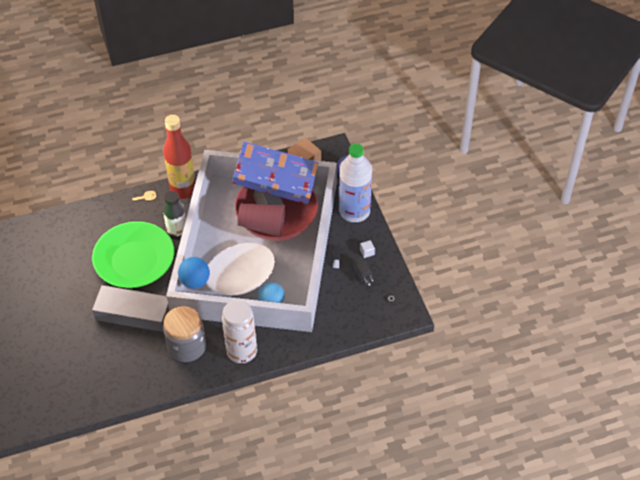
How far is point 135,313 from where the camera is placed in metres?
2.35

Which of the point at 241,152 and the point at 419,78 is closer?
the point at 241,152

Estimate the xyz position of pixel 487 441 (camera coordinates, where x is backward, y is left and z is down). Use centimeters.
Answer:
(-318.0, -46.8, 56.3)

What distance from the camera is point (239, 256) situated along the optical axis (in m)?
2.47

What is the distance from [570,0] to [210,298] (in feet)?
6.00

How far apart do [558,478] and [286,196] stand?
3.969 feet

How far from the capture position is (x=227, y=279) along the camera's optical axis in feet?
8.00

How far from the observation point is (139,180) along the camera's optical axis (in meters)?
3.75

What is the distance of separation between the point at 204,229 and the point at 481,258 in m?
1.28

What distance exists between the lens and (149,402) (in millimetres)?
2273

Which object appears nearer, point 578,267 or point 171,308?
point 171,308

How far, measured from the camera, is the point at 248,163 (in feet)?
8.15

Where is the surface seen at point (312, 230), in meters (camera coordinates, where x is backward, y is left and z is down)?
(-2.522, 0.017, -0.021)

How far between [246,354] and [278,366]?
7.3 centimetres

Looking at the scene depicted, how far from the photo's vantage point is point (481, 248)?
357.7 cm

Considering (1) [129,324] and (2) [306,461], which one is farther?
(2) [306,461]

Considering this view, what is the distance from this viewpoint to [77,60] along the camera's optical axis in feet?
13.40
